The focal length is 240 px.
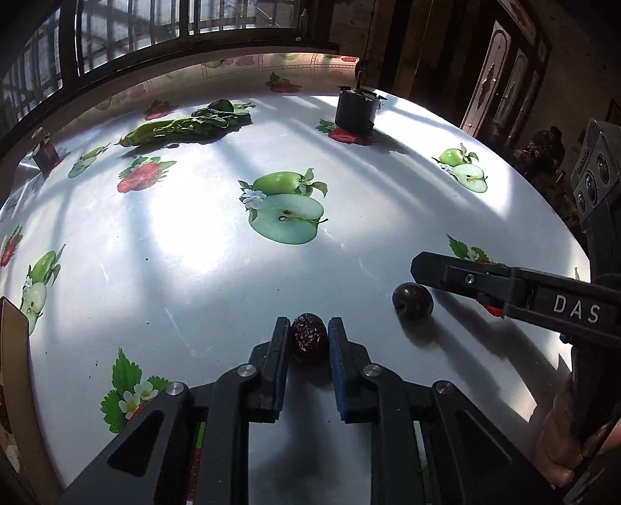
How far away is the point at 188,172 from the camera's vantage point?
8.07 inches

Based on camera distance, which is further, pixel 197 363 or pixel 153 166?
pixel 153 166

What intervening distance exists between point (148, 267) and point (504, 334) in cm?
26.9

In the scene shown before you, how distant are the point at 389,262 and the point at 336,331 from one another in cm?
7.8

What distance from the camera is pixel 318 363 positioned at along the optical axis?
116mm

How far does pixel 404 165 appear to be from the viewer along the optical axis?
254 mm

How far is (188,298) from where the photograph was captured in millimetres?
130

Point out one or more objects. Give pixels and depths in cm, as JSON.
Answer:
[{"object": "smooth round plum", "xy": [412, 302], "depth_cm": 12.6}, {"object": "black cylinder", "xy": [355, 111], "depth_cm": 27.0}, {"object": "wrinkled date", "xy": [309, 346], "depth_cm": 11.3}, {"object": "round table", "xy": [217, 249], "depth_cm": 15.4}]

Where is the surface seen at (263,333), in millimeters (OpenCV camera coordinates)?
(-25, 39, 125)

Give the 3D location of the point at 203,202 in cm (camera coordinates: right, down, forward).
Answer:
(-8.7, -4.9, 17.9)

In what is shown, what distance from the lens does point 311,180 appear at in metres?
0.210

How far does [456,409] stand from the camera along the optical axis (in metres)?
0.053

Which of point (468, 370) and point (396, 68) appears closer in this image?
point (468, 370)

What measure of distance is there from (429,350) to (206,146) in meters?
0.294

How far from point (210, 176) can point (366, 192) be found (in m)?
0.147

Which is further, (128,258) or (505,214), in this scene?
(505,214)

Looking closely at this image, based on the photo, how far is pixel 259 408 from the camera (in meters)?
0.064

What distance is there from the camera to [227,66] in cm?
35.0
